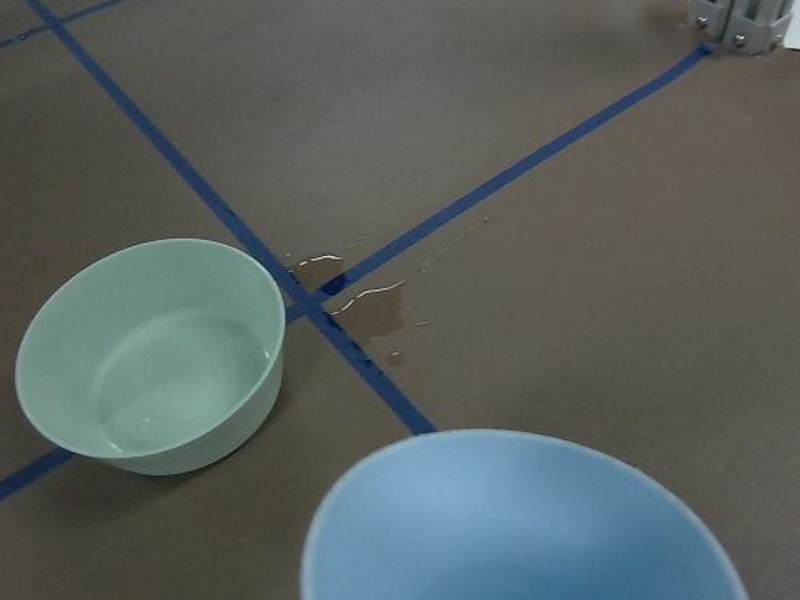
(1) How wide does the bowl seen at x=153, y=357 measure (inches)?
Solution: 4.9 inches
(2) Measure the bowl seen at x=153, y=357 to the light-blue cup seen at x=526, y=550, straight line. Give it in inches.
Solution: 9.1 inches
